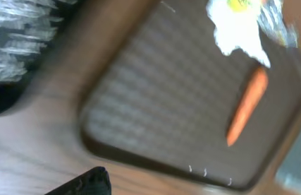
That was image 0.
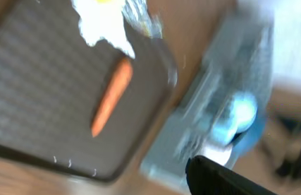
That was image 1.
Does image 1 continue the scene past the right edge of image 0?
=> yes
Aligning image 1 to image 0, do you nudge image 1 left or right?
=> right
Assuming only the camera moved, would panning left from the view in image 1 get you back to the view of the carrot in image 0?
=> yes
